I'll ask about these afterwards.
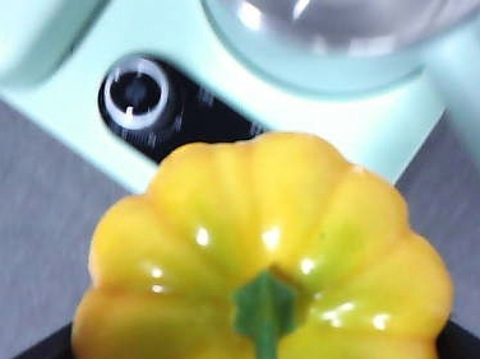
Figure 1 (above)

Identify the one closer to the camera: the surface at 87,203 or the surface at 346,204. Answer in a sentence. In this photo, of the surface at 87,203 and the surface at 346,204, the one closer to the camera is the surface at 346,204.
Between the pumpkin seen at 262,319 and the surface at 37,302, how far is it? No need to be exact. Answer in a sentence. The estimated distance from the pumpkin seen at 262,319 to the surface at 37,302 is 30 centimetres.
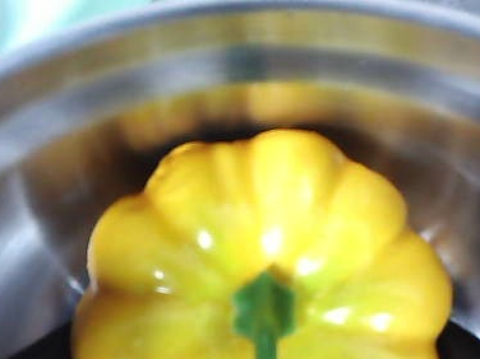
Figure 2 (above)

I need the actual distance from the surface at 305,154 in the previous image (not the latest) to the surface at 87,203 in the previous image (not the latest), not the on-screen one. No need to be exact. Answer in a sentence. The estimated distance from the surface at 87,203 in the previous image (not the latest) to the surface at 305,154 in the previous image (not the latest) is 28 centimetres.
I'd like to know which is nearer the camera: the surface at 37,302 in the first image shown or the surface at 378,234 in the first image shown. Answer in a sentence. Comparing the surface at 37,302 in the first image shown with the surface at 378,234 in the first image shown, the nearer to the camera is the surface at 378,234 in the first image shown.
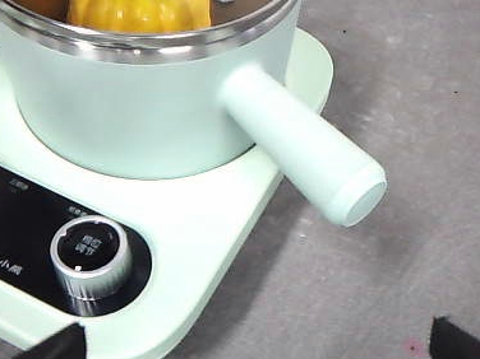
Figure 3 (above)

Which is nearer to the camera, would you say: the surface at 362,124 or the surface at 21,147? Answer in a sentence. Comparing the surface at 362,124 and the surface at 21,147, the smaller distance from the camera belongs to the surface at 21,147.
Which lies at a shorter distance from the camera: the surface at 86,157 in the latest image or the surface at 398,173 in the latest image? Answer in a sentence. Comparing the surface at 86,157 in the latest image with the surface at 398,173 in the latest image, the nearer to the camera is the surface at 86,157 in the latest image.
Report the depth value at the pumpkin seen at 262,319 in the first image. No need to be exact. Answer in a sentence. The pumpkin seen at 262,319 in the first image lies at roughly 10 centimetres from the camera.
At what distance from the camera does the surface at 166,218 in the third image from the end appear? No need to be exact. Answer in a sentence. The z-distance from the camera to the surface at 166,218 in the third image from the end is 11 centimetres.
